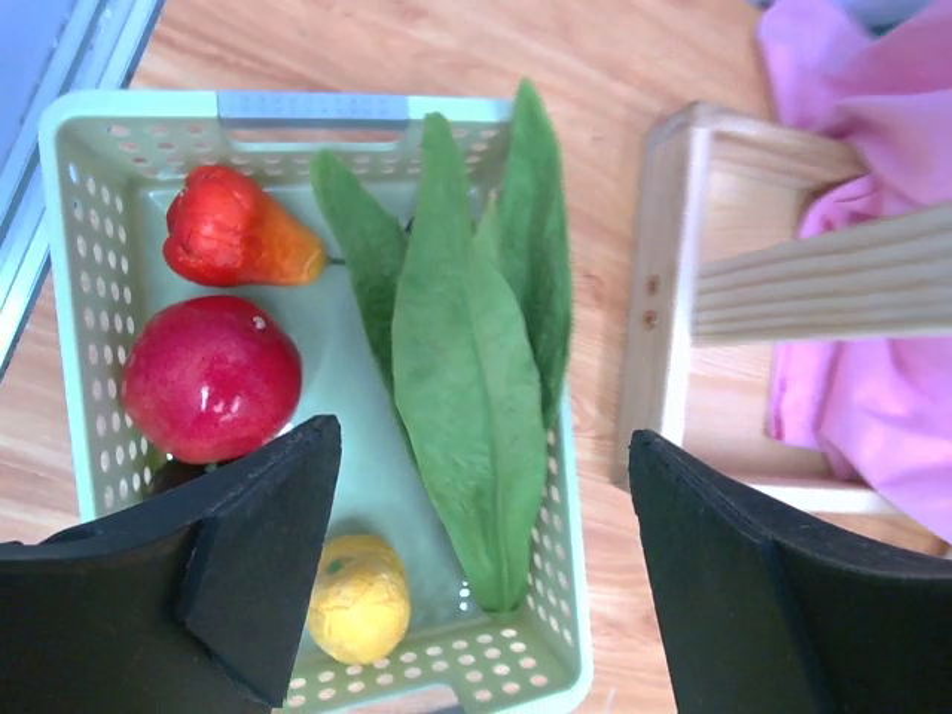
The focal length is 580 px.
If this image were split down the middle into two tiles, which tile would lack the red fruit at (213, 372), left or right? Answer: right
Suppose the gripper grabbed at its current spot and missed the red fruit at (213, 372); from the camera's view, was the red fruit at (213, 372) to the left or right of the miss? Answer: left
